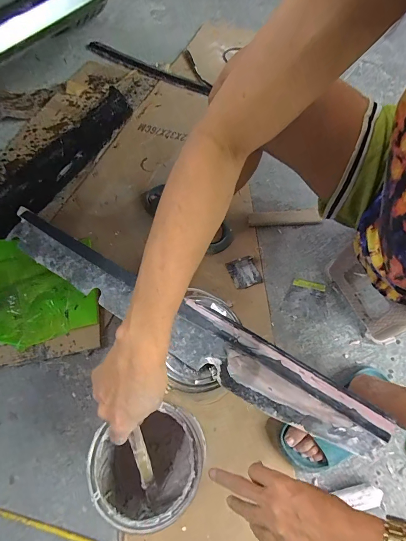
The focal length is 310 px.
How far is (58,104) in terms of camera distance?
111.5 centimetres

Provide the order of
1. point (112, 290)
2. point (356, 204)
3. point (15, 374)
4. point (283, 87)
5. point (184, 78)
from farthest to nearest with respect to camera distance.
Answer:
point (184, 78)
point (15, 374)
point (112, 290)
point (356, 204)
point (283, 87)

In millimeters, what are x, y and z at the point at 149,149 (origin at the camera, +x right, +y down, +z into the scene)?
(-172, -387, 981)

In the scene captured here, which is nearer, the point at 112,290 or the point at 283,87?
the point at 283,87

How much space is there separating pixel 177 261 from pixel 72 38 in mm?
1395

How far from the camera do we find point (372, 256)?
453mm

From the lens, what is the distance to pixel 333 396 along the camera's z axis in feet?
1.328

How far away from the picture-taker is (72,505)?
0.577 meters

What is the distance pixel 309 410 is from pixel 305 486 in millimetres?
106

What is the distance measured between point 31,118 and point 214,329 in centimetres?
108.6

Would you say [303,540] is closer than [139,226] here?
Yes

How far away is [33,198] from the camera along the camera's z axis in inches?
35.82

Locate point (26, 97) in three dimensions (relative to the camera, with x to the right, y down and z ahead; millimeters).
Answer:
(-651, -638, 1133)

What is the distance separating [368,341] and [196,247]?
58.1 centimetres

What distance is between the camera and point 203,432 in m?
0.597

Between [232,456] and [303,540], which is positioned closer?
[303,540]

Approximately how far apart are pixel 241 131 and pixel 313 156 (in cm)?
26.5

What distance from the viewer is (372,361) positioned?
26.77 inches

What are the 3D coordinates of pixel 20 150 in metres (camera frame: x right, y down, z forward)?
(-0.613, -0.403, 1.028)

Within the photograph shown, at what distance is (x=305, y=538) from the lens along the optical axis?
0.302 m

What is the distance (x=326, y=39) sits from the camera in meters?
0.218

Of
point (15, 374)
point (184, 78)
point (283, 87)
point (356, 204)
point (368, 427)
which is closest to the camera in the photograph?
point (283, 87)

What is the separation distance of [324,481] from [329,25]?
698mm
